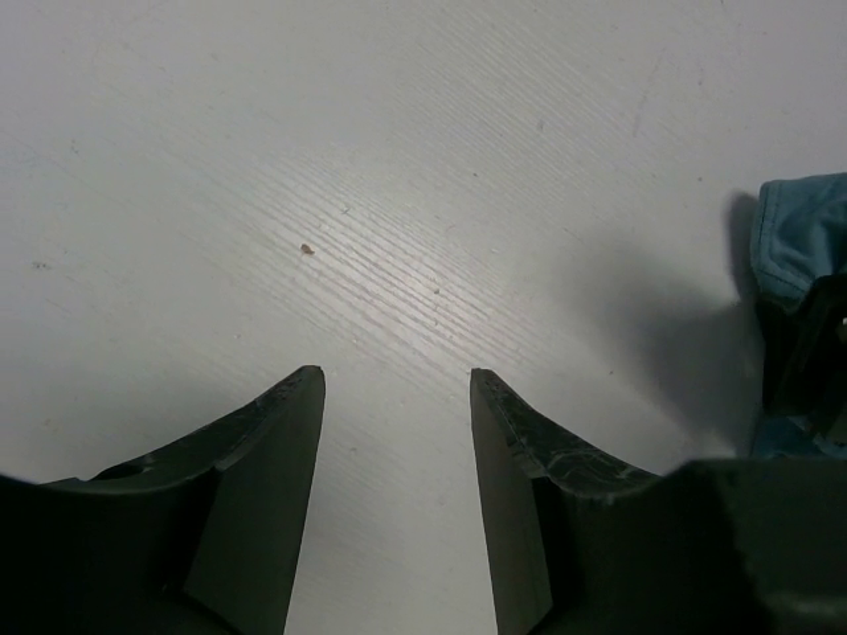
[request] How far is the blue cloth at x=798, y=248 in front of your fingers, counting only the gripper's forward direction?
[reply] 13.8 cm
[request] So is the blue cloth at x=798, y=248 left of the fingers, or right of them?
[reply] right
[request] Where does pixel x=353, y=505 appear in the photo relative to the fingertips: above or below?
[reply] below
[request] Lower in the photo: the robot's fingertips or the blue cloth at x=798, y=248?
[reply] the robot's fingertips
